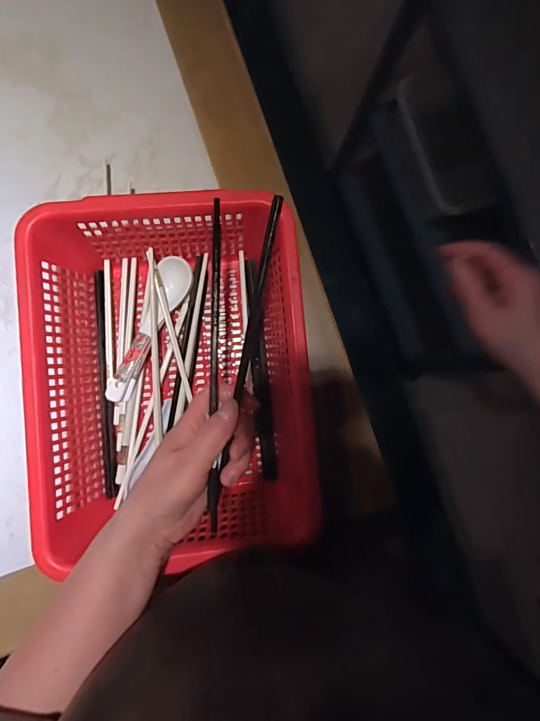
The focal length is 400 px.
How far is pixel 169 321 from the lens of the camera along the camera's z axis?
443mm

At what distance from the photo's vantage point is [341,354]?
473 millimetres

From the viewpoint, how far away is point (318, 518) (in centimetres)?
36.5

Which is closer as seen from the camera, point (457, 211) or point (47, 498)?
point (47, 498)

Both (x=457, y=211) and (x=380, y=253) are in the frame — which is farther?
(x=380, y=253)

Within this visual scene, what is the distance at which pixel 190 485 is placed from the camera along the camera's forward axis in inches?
11.56

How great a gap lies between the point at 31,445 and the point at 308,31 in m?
1.706

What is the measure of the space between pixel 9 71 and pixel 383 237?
39.62 inches

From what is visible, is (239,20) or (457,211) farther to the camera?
(239,20)

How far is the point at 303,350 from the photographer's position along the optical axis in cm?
37.7

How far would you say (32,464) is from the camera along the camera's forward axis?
35.8 cm

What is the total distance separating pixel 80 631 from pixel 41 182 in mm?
447

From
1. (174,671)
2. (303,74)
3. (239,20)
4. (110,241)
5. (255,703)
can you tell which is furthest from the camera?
(303,74)

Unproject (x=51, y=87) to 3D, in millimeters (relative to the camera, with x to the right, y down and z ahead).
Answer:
(-256, -321, 468)

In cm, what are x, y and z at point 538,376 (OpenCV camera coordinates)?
(20.6, 1.2, 30.6)

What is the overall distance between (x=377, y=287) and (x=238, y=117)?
3.004 feet

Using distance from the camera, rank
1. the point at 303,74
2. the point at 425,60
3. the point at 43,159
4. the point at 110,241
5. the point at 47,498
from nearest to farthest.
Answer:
the point at 47,498
the point at 110,241
the point at 43,159
the point at 425,60
the point at 303,74

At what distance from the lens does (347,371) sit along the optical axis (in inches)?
18.64

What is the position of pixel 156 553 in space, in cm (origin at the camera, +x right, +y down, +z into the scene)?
(-8.2, 13.9, 30.3)

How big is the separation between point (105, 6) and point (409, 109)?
0.602m

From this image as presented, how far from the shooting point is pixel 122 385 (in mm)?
432

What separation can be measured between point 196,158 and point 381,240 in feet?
2.907

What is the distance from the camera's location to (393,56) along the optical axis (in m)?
0.792
